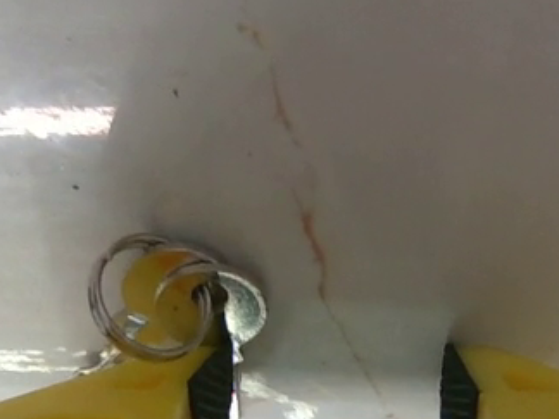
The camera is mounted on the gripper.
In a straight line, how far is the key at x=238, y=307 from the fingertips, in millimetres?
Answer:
18 mm
